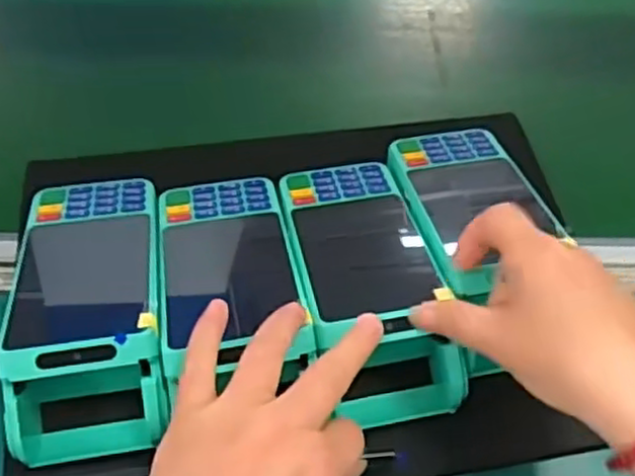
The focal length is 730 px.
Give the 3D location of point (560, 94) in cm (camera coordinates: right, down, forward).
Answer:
(29.7, -17.5, 87.7)

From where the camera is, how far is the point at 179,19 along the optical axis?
93.6cm

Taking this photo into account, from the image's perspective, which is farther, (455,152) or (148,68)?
(148,68)

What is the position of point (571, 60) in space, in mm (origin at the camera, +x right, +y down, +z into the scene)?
(304, -213, 857)

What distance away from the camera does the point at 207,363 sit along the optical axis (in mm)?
319

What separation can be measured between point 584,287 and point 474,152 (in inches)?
7.21

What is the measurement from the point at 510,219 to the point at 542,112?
594mm

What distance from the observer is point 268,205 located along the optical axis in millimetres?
452

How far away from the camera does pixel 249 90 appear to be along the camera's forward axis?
3.228 feet

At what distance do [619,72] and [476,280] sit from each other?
0.560 m

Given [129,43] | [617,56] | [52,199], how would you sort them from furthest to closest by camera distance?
1. [129,43]
2. [617,56]
3. [52,199]

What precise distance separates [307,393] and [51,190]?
9.60 inches

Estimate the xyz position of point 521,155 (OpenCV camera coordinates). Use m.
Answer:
(0.148, -0.060, 0.521)

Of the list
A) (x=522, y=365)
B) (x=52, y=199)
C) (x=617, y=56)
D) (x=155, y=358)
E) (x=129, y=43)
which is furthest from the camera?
(x=129, y=43)

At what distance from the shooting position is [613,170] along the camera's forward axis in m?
0.862

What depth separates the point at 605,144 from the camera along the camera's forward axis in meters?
0.861

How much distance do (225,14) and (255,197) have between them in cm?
55.0

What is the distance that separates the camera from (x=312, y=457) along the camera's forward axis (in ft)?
0.980

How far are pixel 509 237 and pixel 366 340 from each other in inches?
3.37

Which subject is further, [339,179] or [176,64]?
[176,64]

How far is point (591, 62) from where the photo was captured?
0.845 m

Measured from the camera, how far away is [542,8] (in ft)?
2.798

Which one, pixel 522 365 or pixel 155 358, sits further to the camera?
pixel 155 358
